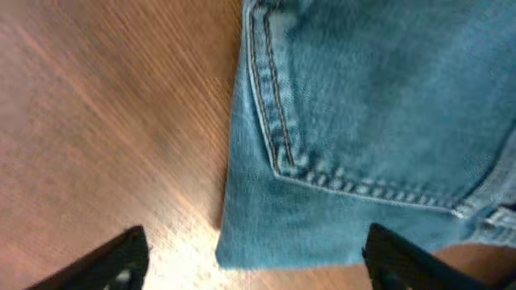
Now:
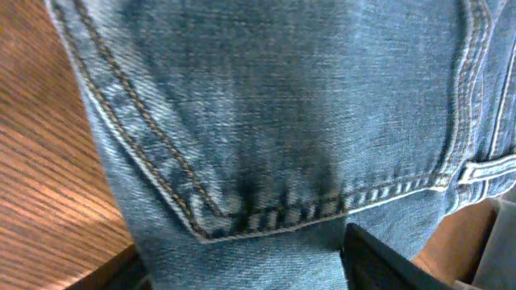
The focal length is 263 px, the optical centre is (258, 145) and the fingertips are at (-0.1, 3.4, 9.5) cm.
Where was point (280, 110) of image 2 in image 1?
[356, 114]
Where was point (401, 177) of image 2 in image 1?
[428, 192]
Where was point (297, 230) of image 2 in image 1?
[333, 194]
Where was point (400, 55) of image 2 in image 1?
[467, 101]
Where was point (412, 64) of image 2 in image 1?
[475, 110]
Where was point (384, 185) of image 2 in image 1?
[411, 192]
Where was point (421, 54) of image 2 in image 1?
[488, 104]
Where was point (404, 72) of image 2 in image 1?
[464, 114]
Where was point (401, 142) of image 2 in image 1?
[440, 166]
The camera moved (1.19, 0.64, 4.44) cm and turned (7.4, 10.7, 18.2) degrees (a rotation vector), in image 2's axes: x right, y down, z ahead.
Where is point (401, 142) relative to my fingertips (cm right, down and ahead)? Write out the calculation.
Same point in image 1: (440, 166)
Lens distortion: small
Without the rotation = (440, 166) rotated by (-7.4, -10.7, -18.2) degrees = (379, 151)
Shift in x = 379 - 401 = -22 px
Pixels from centre = 379 - 258 = 121 px
Depth = (focal length × move right - pixels from centre × move ahead) / shift = (263 × 1.19 - 121 × 4.44) / (-22) = (312.97 - 537.24) / (-22) = -224.27 / (-22) = 10.2 cm
Right of the camera = (x - centre x) × depth / focal length = (401 - 258) × 10.2 / 263 = 5.5 cm
Down from the camera = (y - centre y) × depth / focal length = (142 - 145) × 10.2 / 263 = -0.1 cm
From the fingertips = (right, down, depth) - fingertips = (5.5, -0.1, 10.2) - (-0.1, 3.4, 9.5) = (5.6, -3.5, 0.7) cm
Is that point where the fingertips would close? no
